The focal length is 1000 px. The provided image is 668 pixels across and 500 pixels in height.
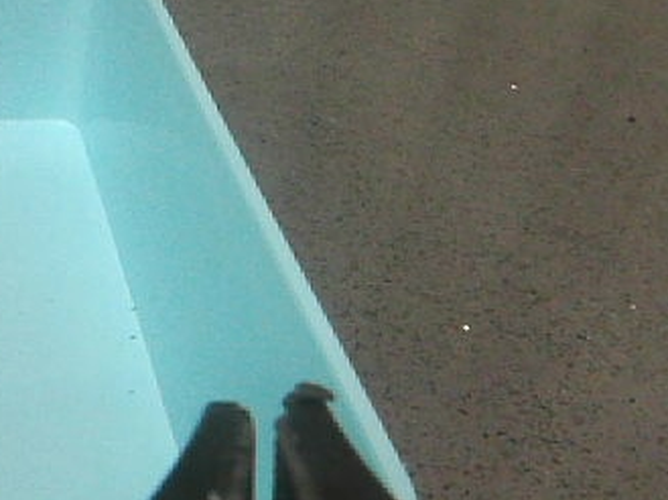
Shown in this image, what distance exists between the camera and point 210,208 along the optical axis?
10.56 inches

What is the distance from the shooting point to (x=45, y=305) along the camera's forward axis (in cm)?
34.0

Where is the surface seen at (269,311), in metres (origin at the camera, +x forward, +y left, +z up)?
(0.231, 0.015, -0.014)

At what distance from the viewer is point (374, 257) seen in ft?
1.351

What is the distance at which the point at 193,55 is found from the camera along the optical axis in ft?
1.707

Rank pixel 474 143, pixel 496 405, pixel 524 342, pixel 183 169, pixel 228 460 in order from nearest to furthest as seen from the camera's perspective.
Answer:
1. pixel 228 460
2. pixel 183 169
3. pixel 496 405
4. pixel 524 342
5. pixel 474 143

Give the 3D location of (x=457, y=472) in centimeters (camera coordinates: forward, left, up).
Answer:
(32.9, -4.0, -7.2)

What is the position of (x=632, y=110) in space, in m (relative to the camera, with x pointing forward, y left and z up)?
(0.573, -0.166, 0.078)

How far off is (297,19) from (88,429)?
0.343m

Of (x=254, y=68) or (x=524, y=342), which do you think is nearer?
(x=524, y=342)

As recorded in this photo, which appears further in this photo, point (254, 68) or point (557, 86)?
point (557, 86)

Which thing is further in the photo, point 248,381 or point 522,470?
point 522,470

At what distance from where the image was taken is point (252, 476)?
0.091 meters

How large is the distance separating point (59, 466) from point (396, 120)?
0.907ft

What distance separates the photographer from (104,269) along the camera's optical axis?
0.360m

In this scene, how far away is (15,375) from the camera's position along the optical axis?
1.028ft

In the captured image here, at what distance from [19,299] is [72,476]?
0.078 m

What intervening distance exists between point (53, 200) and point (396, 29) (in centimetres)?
28.2

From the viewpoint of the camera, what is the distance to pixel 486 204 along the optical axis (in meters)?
0.462

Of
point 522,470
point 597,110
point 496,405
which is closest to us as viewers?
point 522,470

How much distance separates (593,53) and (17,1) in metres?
0.373

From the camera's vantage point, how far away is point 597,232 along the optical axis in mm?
463

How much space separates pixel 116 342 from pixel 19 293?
1.59 inches
